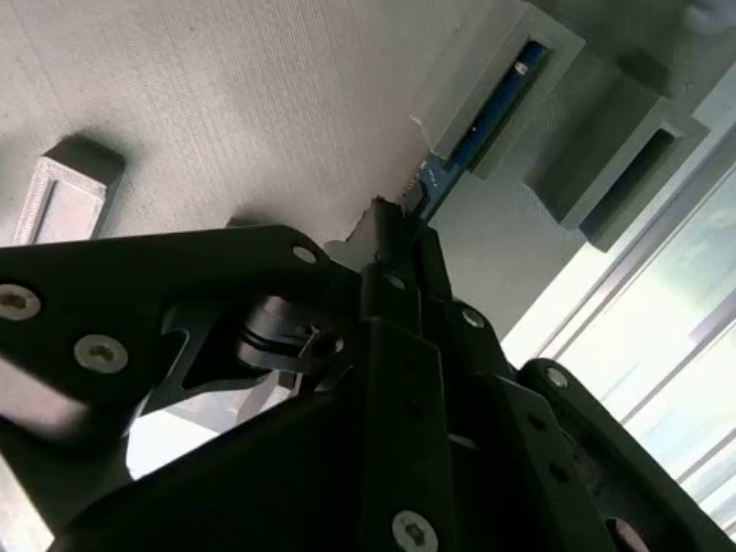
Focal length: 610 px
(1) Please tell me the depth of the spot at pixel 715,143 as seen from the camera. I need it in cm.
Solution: Approx. 16.4cm.
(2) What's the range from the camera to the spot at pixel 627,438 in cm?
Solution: Approx. 11.4cm.
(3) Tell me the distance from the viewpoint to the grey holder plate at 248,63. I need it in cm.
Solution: Approx. 14.5cm.
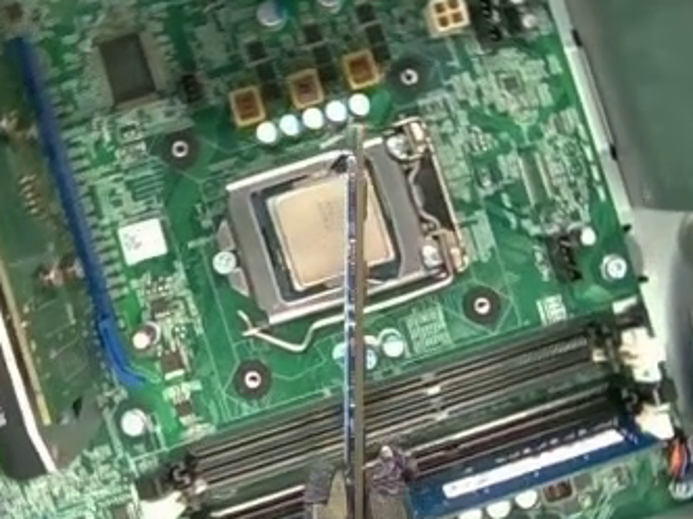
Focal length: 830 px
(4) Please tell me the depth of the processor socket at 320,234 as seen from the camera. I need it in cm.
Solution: Approx. 25.3cm.
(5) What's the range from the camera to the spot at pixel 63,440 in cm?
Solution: Approx. 20.1cm.
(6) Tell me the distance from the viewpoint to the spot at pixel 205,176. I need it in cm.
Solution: Approx. 25.6cm.
